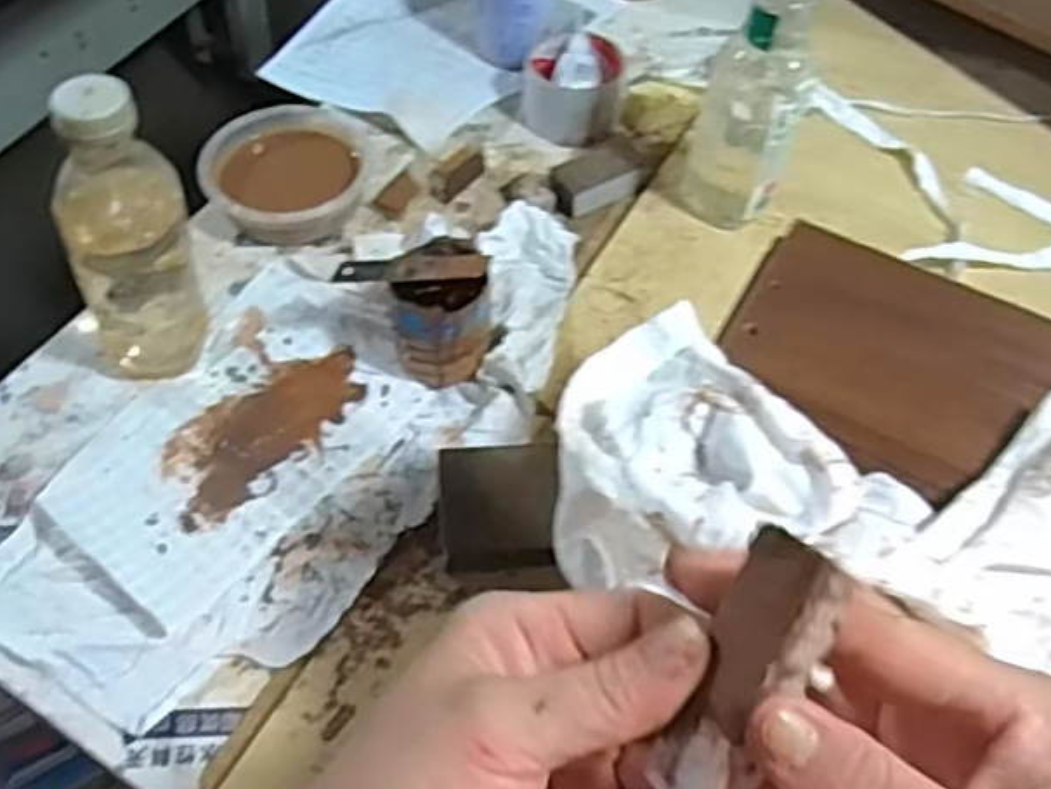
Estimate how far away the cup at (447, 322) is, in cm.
65.1
